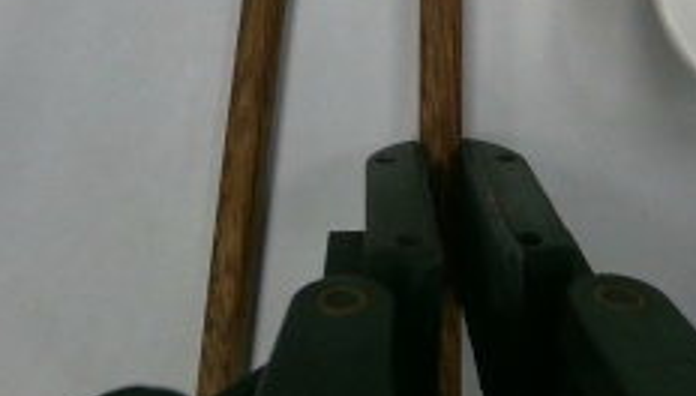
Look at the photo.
From where the picture was taken, pixel [181, 1] is about 11 centimetres away.
The picture puts pixel [19, 295] at a depth of 13 centimetres.
In the real scene, pixel [613, 127] and pixel [19, 295] are separated by 11 centimetres, point to point.
The distance separating pixel [175, 328] and pixel [181, 1] is roughly 6 centimetres.
